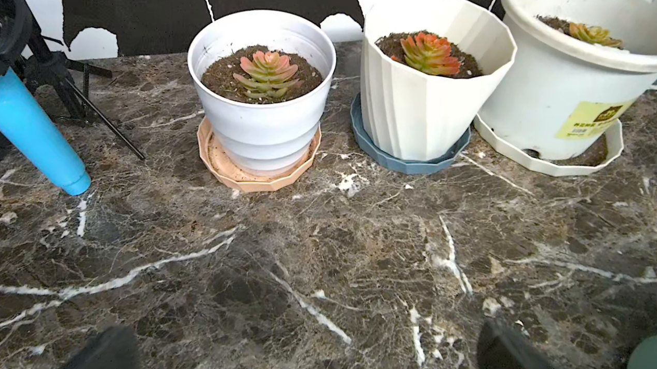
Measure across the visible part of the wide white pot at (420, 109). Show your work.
Actual size ≈ 16.2 cm
Opposite edges: (371, 137), (467, 1)
Size in pixels = √((467 - 371)² + (137 - 1)²) = 166 px
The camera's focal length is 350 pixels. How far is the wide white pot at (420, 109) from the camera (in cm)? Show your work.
Distance from the camera = focal length · actual size / size in pixels = 350 · 16.2 / 166 = 34.2 cm
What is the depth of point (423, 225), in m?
0.339
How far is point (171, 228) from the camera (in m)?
0.334
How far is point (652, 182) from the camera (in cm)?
37.7
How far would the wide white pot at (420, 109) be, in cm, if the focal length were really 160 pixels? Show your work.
Distance from the camera = focal length · actual size / size in pixels = 160 · 16.2 / 166 = 15.6 cm
